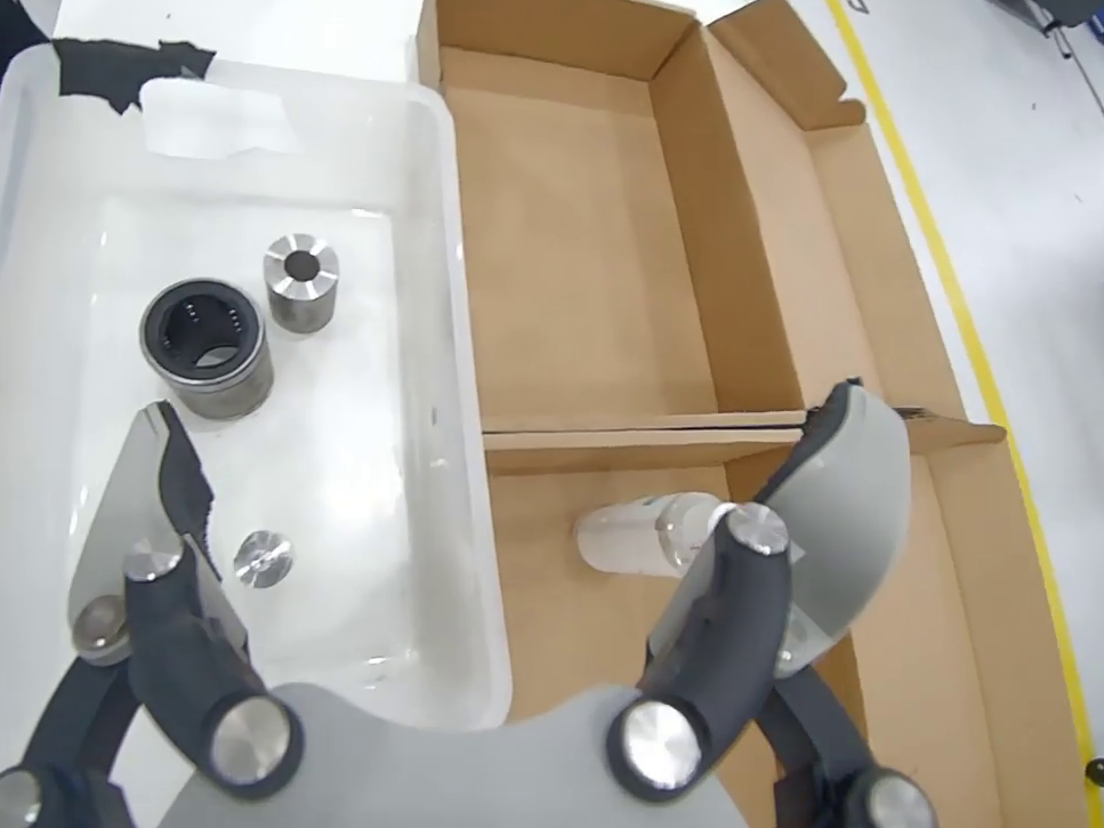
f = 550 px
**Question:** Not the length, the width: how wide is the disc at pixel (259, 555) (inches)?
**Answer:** Roughly 1.0 inches.

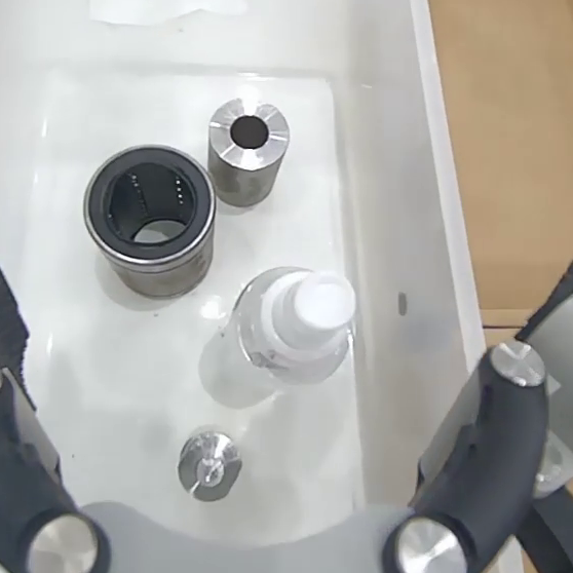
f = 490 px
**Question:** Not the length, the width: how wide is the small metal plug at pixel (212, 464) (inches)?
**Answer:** Roughly 0.9 inches.

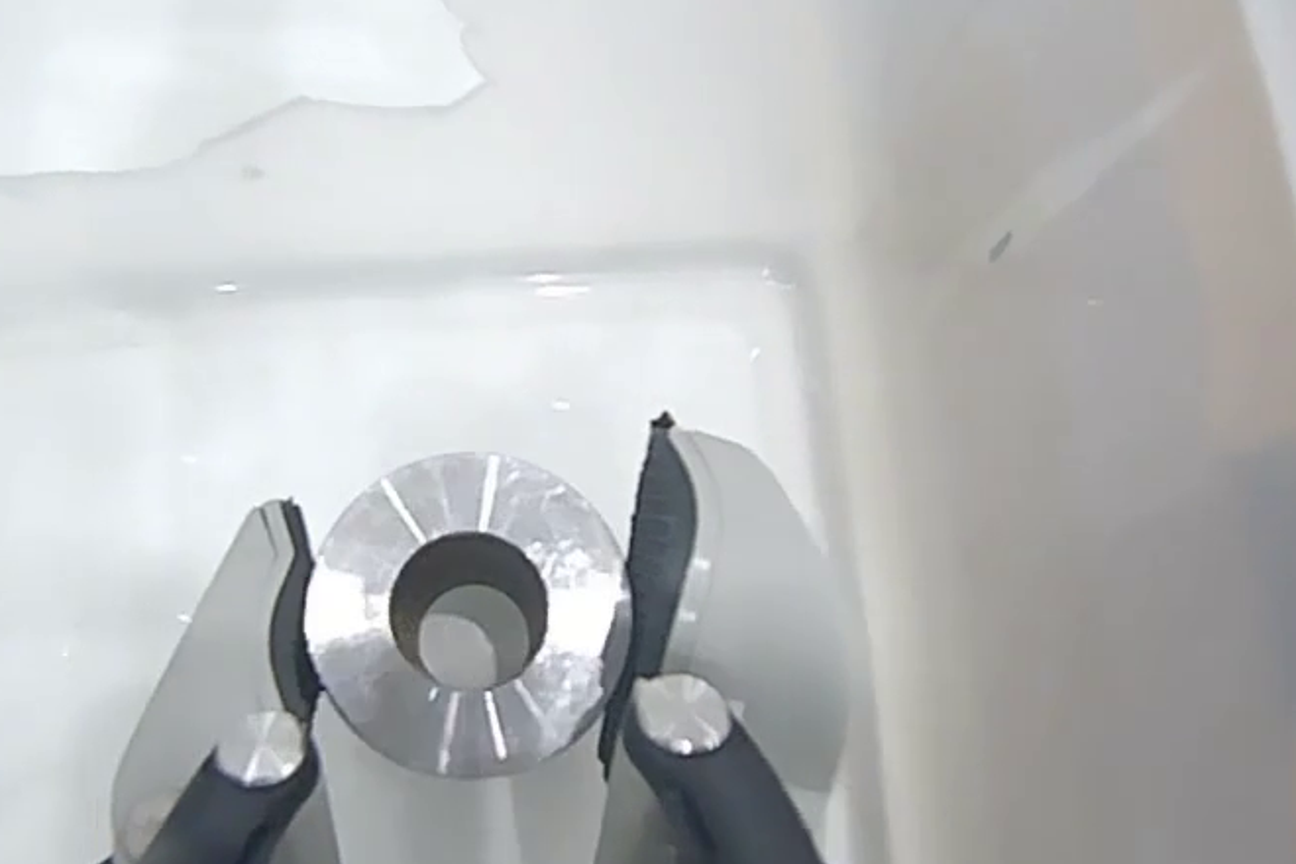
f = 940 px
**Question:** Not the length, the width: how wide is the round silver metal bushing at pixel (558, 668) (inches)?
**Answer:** Roughly 1.4 inches.

